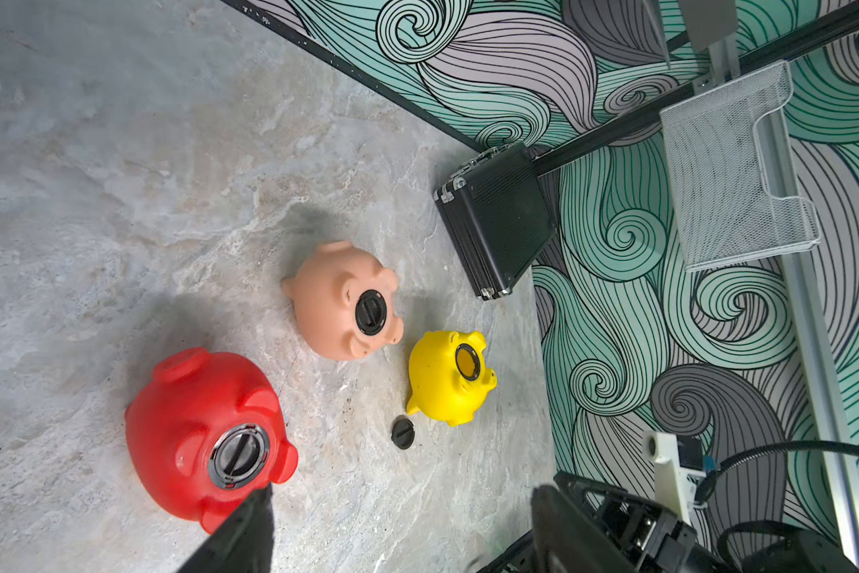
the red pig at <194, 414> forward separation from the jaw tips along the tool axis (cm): 11.1
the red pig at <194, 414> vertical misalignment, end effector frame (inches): 3.0 down
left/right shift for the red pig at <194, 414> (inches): 5.4 to the left
